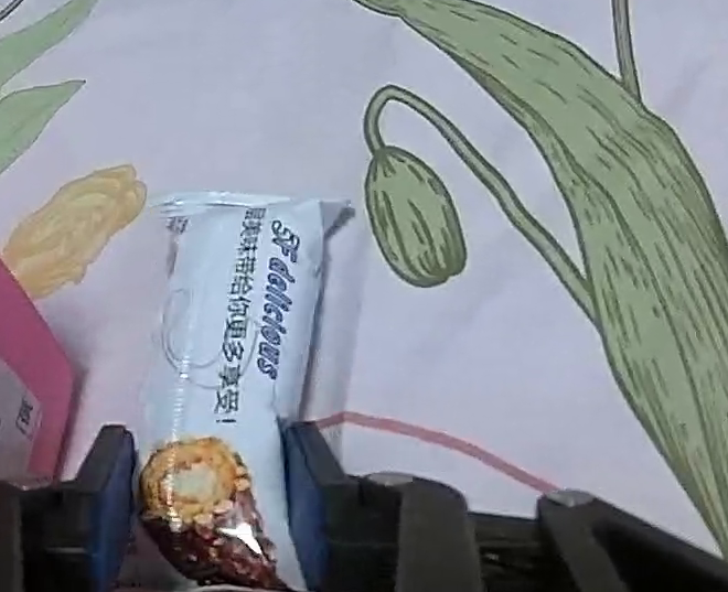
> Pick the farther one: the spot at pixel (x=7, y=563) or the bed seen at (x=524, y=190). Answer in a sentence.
The bed seen at (x=524, y=190) is more distant.
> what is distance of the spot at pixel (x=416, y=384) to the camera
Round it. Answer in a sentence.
It's about 18 cm away.
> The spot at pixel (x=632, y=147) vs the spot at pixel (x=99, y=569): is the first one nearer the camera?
no
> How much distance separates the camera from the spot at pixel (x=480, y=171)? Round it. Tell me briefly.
Around 21 cm.
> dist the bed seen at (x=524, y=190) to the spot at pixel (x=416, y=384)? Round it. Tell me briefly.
About 6 cm.
